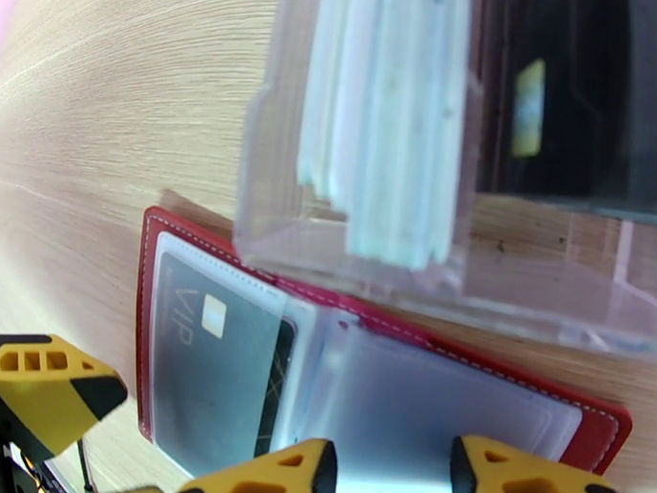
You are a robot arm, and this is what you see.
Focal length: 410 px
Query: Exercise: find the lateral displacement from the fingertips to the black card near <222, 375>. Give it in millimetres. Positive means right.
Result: -52
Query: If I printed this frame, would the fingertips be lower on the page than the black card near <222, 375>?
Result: yes
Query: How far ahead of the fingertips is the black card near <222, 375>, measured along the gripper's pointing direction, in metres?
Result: 0.023
